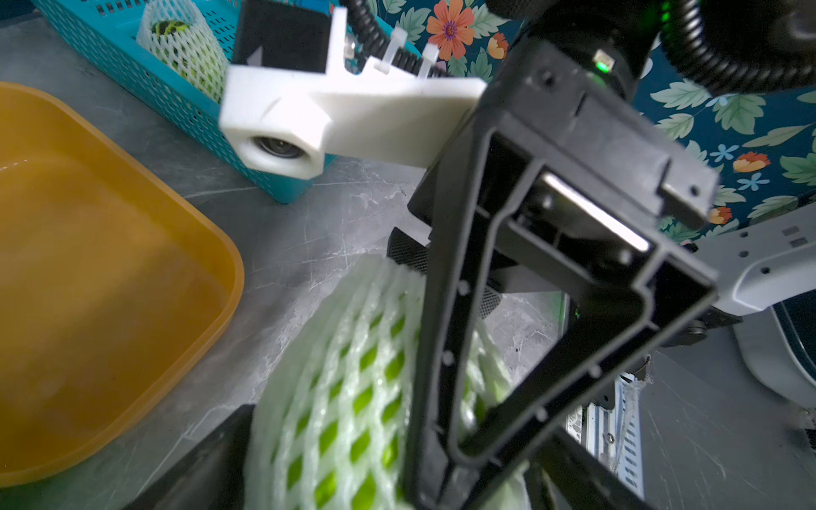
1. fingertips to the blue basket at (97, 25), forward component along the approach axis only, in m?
approximately 0.196 m
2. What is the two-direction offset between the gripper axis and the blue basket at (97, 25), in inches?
left by 8.5 in, then up by 5.4 in
